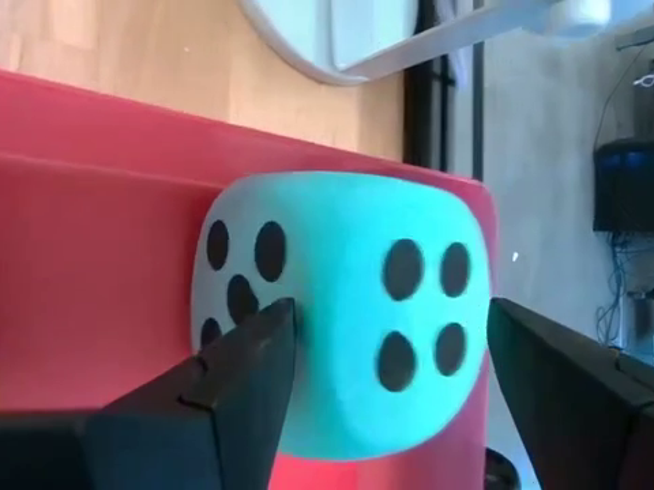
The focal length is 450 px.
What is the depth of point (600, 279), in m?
2.278
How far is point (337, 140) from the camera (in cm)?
21.3
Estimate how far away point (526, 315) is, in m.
0.093
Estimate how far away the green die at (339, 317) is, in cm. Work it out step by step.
Actual span ~ 7.6 cm
Edge pixels: (339, 172), (339, 460)
Apparent span = 460 - 172 = 288 px
Depth = focal length * actual span / apparent span = 450 * 7.6 / 288 = 11.9 cm
